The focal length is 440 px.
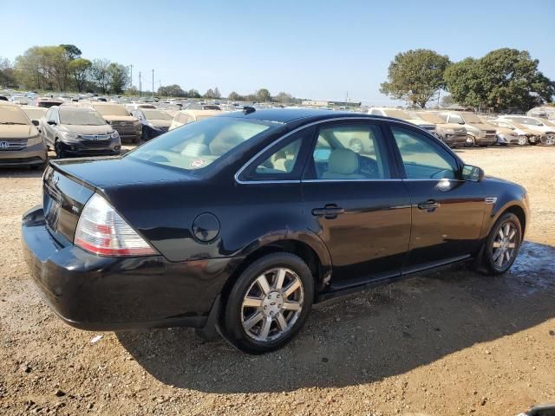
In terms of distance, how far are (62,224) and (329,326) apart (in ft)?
6.97

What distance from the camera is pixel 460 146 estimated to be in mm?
21703

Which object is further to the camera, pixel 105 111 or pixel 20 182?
pixel 105 111

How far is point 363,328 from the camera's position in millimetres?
3592

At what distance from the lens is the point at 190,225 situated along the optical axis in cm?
263

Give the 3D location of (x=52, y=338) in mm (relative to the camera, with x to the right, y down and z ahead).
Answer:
(-1623, 941, 3197)

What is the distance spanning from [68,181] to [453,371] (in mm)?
2918

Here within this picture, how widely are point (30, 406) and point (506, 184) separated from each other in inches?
186

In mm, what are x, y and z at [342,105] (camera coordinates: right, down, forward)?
(8124, -12922, 55750)

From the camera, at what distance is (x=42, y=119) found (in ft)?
45.5

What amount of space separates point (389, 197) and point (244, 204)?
135 centimetres

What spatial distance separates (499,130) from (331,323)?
23.5 metres

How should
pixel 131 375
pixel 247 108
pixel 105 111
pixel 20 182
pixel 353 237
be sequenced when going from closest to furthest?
1. pixel 131 375
2. pixel 353 237
3. pixel 247 108
4. pixel 20 182
5. pixel 105 111

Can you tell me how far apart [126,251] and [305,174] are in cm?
137

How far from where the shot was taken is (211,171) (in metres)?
2.90

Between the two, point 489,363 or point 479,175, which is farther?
point 479,175

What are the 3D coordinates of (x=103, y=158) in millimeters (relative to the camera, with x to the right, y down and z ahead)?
(-1407, -404, 3588)

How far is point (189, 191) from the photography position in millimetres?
2707

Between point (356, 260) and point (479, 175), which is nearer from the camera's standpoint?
point (356, 260)

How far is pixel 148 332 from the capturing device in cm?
334

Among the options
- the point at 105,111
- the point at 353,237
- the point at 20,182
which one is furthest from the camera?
the point at 105,111

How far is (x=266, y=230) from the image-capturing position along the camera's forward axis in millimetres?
2887

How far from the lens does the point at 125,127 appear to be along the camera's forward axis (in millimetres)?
16641
